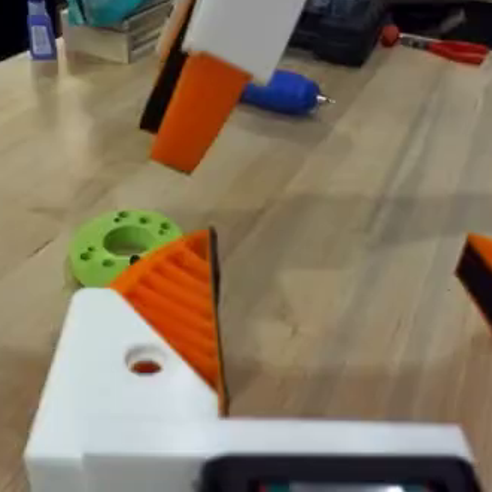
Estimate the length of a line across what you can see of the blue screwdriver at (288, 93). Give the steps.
Actual size ≈ 4.7 cm
Opposite edges: (284, 112), (293, 73)
Size in the image = sqrt((293 - 284)^2 + (112 - 73)^2) = 40 px
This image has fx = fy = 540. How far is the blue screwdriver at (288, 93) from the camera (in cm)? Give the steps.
Distance from the camera = focal length * actual size / size in the image = 540 * 4.7 / 40 = 63.5 cm
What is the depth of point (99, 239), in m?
0.421
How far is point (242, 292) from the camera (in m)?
0.409
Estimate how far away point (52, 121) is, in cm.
61.5
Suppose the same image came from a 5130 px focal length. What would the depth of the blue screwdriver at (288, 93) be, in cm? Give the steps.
Distance from the camera = focal length * actual size / size in the image = 5130 * 4.7 / 40 = 602.8 cm
